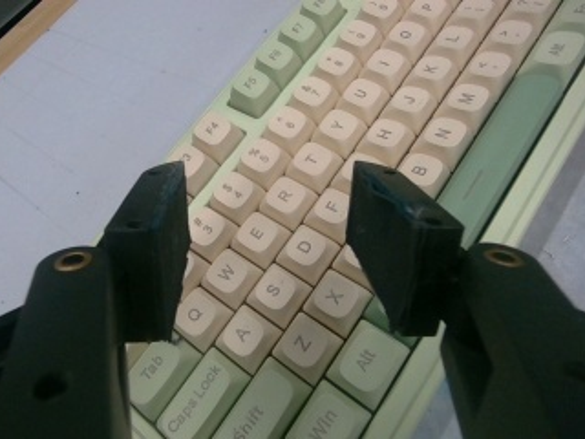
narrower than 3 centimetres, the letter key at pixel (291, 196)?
yes

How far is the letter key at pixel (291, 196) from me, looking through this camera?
About 15.5 centimetres.

